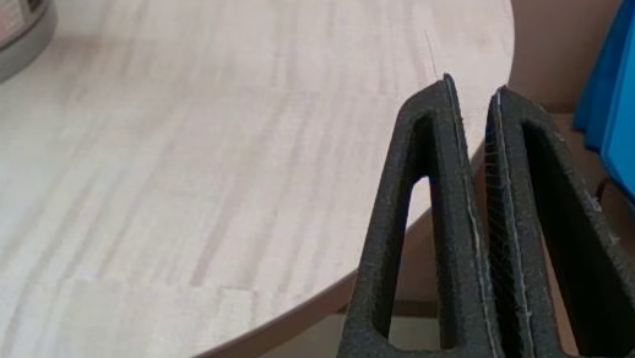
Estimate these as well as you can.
Let me know whether point [202, 124] is farther from the camera than 90 cm. (yes/no) -> No
Do you think point [340, 157] or point [418, 31] is closer to the camera? -> point [340, 157]
Report the depth value at point [10, 204]. Use centimetres. Leave out the unit. -> 36.8
From the camera's point of view, is point [204, 228] more than 30 cm away? (yes/no) -> Yes
Check if point [239, 350] is closer to camera than point [526, 23]. (yes/no) -> Yes
